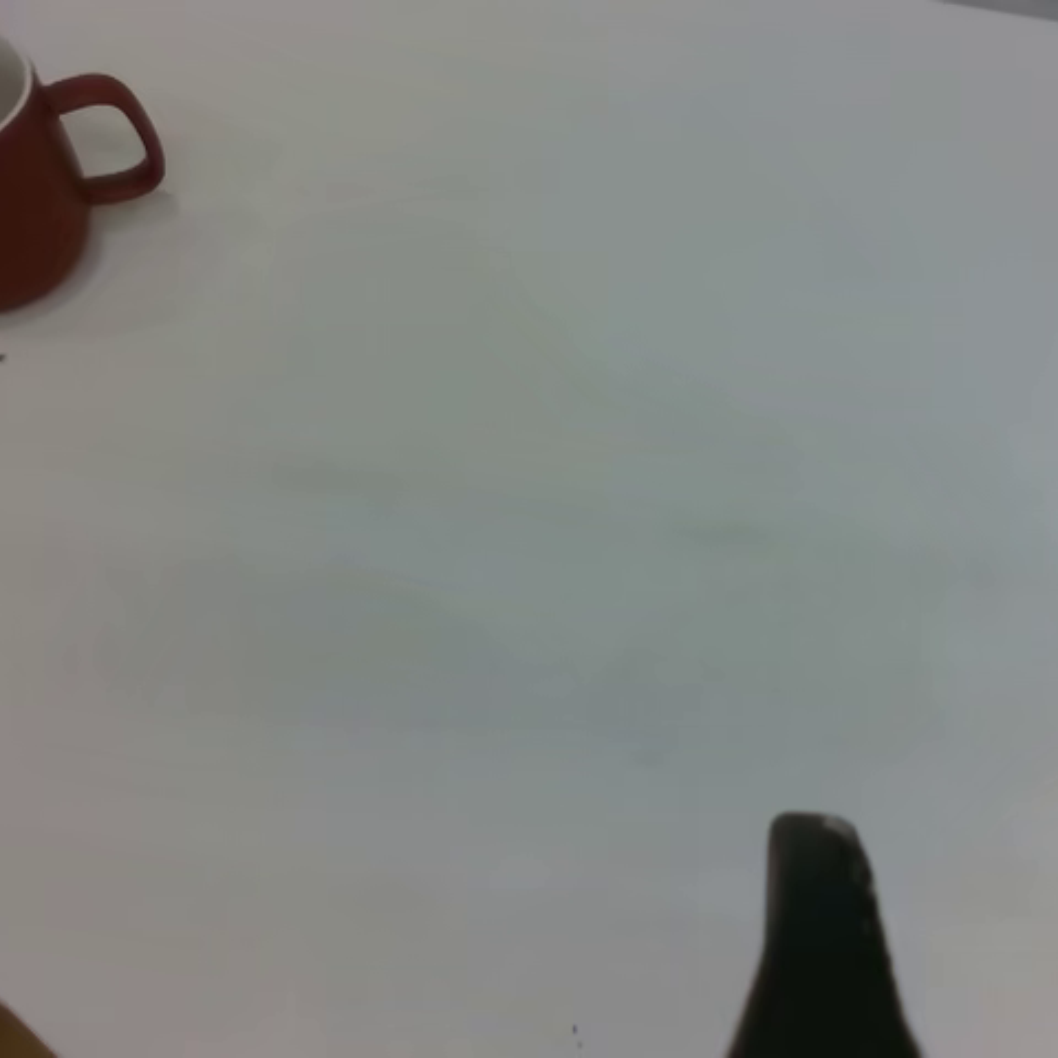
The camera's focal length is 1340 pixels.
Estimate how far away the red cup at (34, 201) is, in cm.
52.3
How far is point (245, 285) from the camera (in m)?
0.57
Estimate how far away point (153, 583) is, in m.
0.50
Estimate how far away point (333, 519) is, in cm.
51.7
